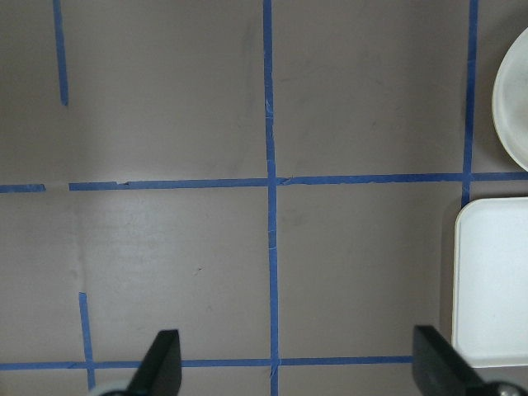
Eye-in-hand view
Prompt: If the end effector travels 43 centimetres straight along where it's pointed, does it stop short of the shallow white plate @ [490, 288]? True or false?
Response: false

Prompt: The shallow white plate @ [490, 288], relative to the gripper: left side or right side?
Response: right

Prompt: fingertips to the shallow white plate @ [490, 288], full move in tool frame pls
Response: 27.3 centimetres to the right, 9.3 centimetres down and 31.9 centimetres forward

